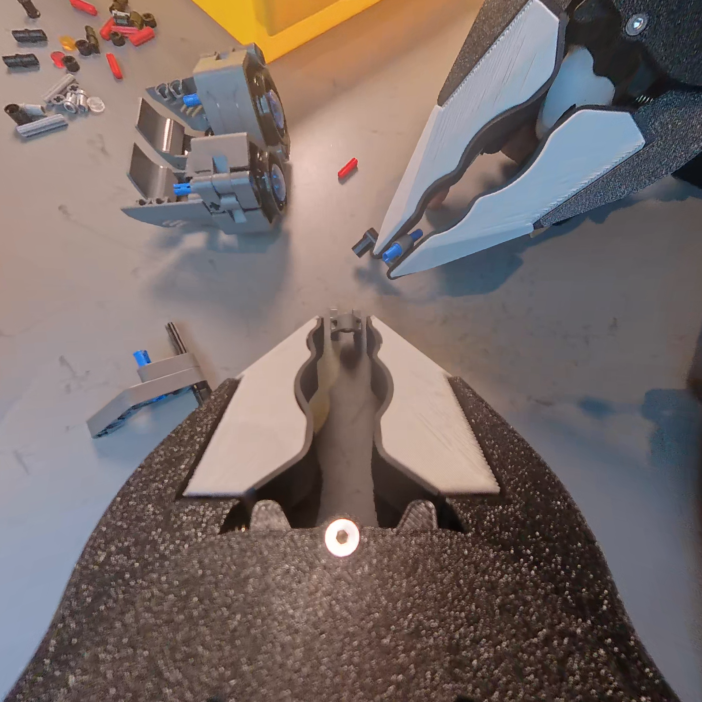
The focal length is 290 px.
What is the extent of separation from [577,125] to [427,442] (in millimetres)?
129

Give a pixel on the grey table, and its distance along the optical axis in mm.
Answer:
(114, 285), 150 mm

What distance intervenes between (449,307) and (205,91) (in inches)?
6.26

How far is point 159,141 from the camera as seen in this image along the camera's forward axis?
15.3cm

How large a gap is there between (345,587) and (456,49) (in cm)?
32.8

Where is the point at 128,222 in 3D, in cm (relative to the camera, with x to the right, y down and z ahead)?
(-12.0, -6.9, 16.0)

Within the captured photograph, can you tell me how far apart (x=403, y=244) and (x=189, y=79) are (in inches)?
5.55

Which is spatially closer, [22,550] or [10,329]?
[22,550]

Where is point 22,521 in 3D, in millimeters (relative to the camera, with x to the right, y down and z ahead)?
(-135, 70, 121)

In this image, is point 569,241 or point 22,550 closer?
point 22,550

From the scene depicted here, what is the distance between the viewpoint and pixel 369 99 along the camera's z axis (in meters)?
0.201

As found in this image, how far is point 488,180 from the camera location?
19.4cm

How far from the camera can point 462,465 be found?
69 millimetres

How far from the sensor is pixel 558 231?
19.0cm

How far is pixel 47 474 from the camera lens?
126mm

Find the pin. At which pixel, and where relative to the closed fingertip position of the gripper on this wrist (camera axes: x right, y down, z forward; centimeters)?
(399, 246), offset (2.3, -3.5, -1.3)

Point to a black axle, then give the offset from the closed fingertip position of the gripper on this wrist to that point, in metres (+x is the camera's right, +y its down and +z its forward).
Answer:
(176, 338), offset (-0.084, 0.008, -0.010)

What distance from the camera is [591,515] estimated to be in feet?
0.479

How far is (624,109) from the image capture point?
0.104 metres

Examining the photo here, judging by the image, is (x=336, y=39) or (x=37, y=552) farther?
(x=336, y=39)
